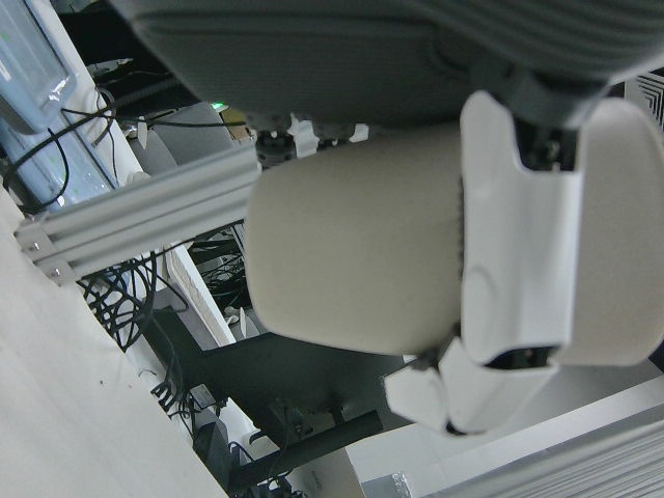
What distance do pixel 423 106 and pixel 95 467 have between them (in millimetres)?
472

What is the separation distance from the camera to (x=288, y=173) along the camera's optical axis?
11.7 centimetres

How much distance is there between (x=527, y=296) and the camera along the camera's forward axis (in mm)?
77

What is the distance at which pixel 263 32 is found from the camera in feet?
0.248

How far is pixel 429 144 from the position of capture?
106 millimetres

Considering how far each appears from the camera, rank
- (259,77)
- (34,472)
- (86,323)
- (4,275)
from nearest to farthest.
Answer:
(259,77), (34,472), (4,275), (86,323)

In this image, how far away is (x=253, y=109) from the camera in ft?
0.324

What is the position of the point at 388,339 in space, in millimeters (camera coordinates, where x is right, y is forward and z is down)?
(12, 109, 21)

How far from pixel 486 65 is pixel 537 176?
0.062 feet

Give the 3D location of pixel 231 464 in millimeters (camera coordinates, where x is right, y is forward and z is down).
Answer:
(-196, 924, 419)

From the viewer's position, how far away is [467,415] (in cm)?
9.7

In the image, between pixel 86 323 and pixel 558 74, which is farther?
pixel 86 323

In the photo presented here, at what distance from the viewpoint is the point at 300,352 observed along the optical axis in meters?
0.821

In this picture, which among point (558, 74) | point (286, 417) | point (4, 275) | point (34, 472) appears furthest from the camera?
point (286, 417)

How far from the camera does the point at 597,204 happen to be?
0.093 m

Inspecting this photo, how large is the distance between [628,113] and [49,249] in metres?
0.476

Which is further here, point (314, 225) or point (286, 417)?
point (286, 417)

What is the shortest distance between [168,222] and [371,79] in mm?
404

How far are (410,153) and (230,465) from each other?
94.4 centimetres

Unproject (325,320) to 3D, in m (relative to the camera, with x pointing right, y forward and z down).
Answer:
(-0.002, 0.113, 0.017)

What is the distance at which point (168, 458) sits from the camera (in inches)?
22.71

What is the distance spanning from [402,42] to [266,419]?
955 mm

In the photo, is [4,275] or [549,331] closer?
[549,331]
